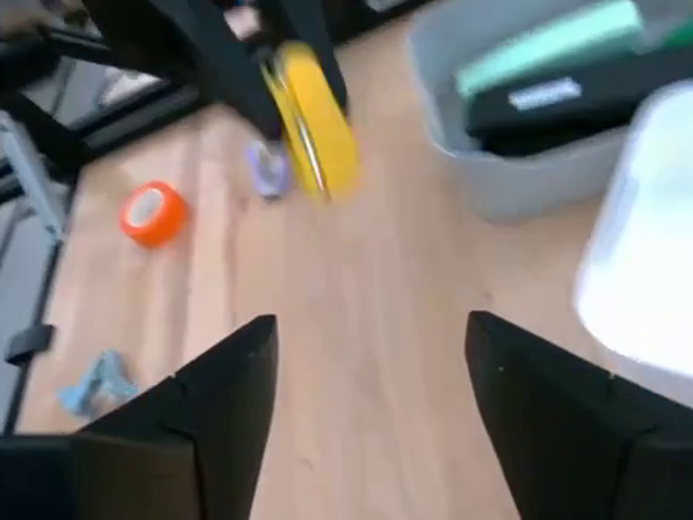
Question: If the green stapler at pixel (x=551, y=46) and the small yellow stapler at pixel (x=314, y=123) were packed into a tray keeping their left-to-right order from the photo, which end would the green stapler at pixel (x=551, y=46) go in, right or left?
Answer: Right.

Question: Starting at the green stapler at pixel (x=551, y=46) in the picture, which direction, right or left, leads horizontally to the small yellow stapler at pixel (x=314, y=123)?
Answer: Left.

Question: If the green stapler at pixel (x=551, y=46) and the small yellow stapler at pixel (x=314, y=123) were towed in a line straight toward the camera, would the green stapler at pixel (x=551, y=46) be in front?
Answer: No.

